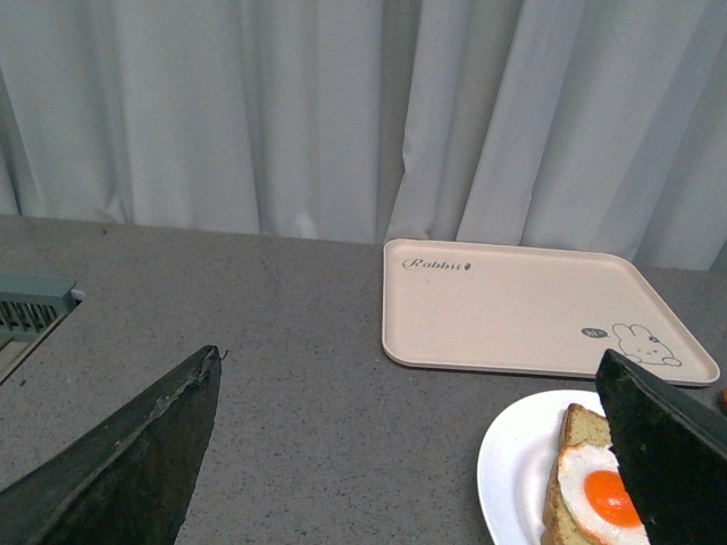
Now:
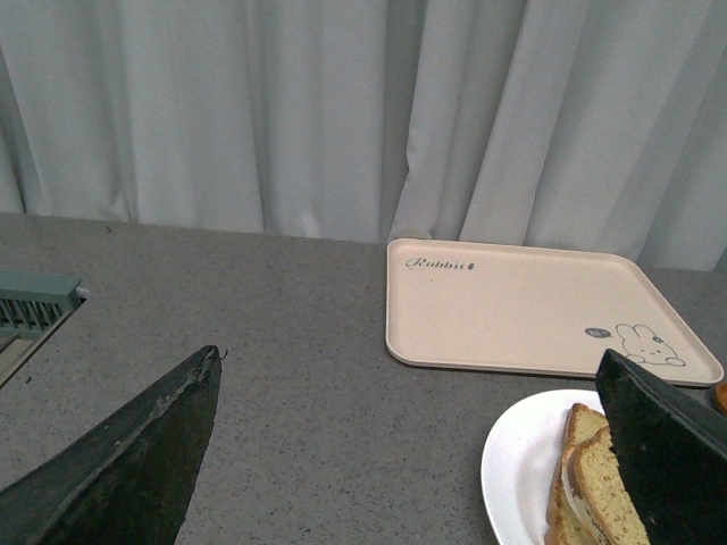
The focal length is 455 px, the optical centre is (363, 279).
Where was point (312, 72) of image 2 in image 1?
[308, 72]
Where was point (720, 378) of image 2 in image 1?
[717, 378]
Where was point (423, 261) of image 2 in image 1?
[419, 262]
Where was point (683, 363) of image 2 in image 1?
[679, 363]
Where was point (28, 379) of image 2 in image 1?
[23, 382]
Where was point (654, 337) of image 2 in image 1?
[651, 337]
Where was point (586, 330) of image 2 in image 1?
[583, 331]
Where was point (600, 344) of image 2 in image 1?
[596, 344]
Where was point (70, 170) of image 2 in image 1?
[66, 172]
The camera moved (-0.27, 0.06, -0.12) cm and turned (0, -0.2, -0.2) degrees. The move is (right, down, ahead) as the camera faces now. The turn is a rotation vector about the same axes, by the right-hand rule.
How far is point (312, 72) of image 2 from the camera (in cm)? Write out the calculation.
Match in image 1: (308, 72)
Lens distortion: small
With the camera's turn undone = (308, 72) rotated by (0, 0.2, 0.2) degrees = (310, 72)
Shift in x = 310 - 312 = -2 px, too small to triangulate
Depth by eye: about 57.8 cm
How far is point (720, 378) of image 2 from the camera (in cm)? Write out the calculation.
Match in image 1: (717, 378)
Lens distortion: small
With the camera's turn undone = (717, 378) rotated by (0, 0.2, 0.2) degrees = (719, 380)
Shift in y = 380 - 378 = 2 px, too small to triangulate
Depth by eye: about 49.1 cm
